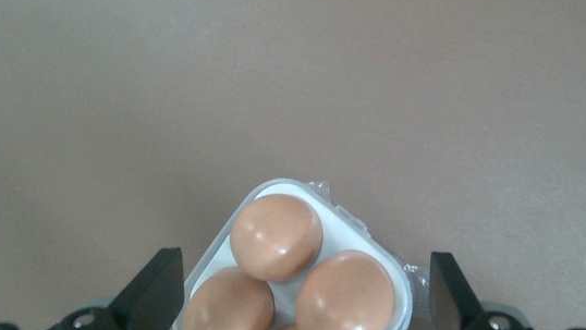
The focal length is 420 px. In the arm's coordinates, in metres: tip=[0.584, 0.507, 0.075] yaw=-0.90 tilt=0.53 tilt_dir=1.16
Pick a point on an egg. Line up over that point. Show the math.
Egg: pixel (346, 297)
Going straight down, the gripper lands at: (332, 261)
Offset right in the picture ~ 0.008 m
Offset up in the picture ~ -0.015 m
Picture right, in the arm's axes = (cos(yaw), sin(yaw)) = (cos(-0.90), sin(-0.90)) = (0.622, -0.783)
Picture up, in the arm's axes = (-sin(yaw), cos(yaw)) = (0.783, 0.622)
Move = offset right * picture right + offset up * picture up = 0.008 * (0.622, -0.783) + (-0.015) * (0.783, 0.622) = (-0.007, -0.016) m
Goal = tip + move = (0.584, 0.507) + (-0.007, -0.016) = (0.577, 0.491) m
Distance to move = sqrt((-0.007)**2 + (-0.016)**2) = 0.017 m
Lined up before the move (within 0.02 m)? 0.017 < 0.02, so yes
